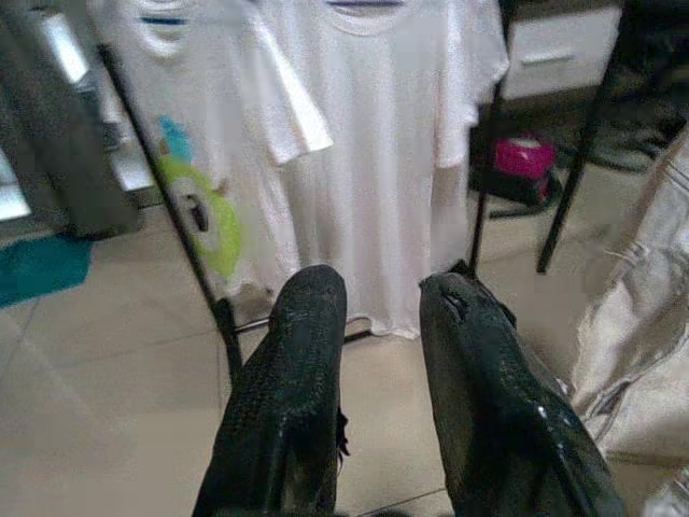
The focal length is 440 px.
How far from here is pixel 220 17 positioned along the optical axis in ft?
1.838

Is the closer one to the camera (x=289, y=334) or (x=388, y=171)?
(x=289, y=334)

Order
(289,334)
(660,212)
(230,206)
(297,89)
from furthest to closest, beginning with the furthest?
(230,206)
(297,89)
(660,212)
(289,334)

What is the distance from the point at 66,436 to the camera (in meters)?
0.872

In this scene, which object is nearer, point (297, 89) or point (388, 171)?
point (297, 89)

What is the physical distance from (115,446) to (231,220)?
50.0 centimetres

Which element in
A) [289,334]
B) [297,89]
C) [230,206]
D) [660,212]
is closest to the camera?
[289,334]

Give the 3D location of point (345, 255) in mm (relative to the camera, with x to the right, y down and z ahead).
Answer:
(-6, -6, 968)

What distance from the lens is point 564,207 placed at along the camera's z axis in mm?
1018

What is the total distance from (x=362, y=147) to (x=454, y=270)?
1.267ft

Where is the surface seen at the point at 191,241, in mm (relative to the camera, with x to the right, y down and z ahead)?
(-297, -32, 833)

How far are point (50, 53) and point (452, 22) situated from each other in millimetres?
984

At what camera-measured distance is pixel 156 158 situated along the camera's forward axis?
0.707 m

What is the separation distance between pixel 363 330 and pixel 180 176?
1.686ft

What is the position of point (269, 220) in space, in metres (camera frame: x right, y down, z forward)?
(-0.137, -0.067, 0.771)

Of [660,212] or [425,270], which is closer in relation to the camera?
[660,212]

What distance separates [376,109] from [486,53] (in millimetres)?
192

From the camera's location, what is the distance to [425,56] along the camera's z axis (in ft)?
2.215

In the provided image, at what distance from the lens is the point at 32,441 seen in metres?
0.873

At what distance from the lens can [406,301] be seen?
1.013 meters

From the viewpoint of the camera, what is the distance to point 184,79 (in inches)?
25.50

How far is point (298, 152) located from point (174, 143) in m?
0.247

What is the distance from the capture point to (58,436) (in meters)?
0.873
